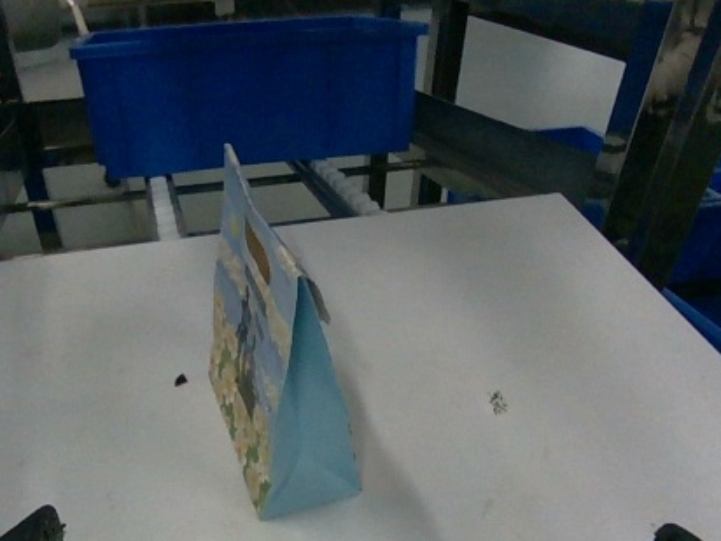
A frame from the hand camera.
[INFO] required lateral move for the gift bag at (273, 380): left
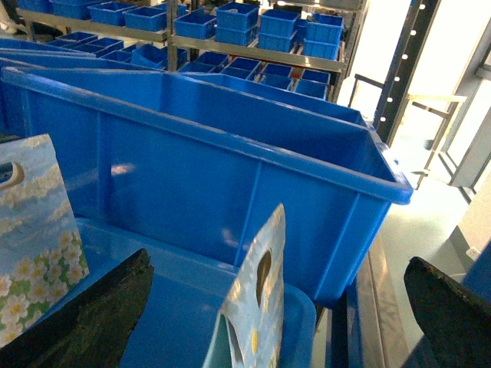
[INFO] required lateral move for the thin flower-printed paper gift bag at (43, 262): left
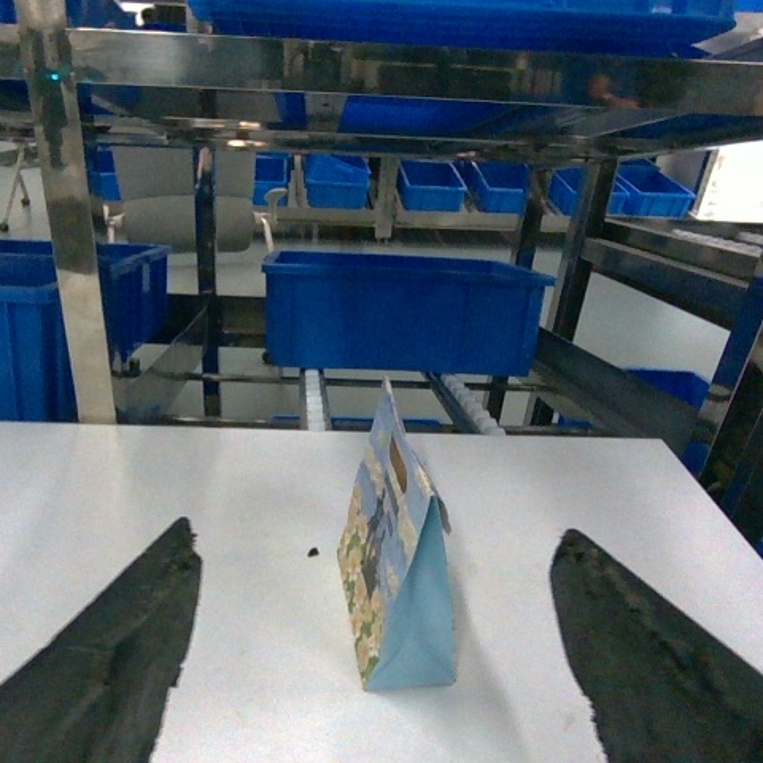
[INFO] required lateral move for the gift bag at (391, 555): right
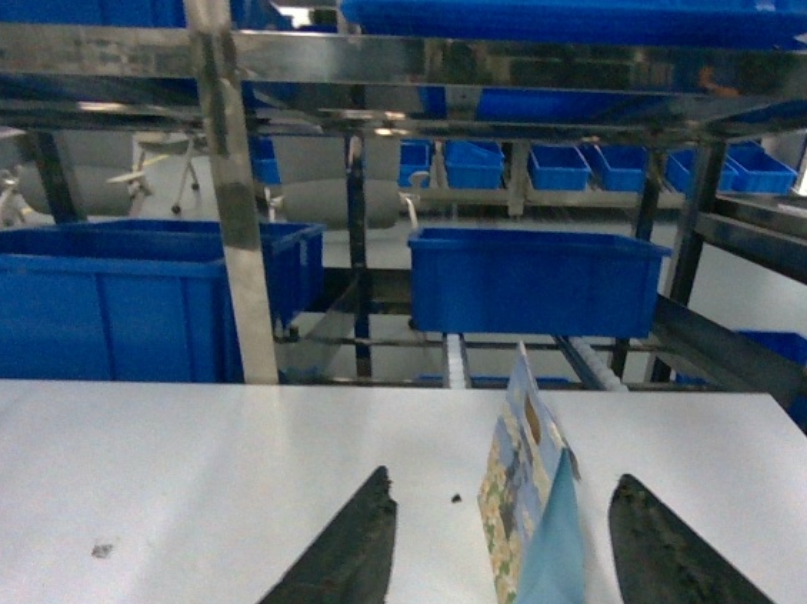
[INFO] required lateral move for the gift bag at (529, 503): right
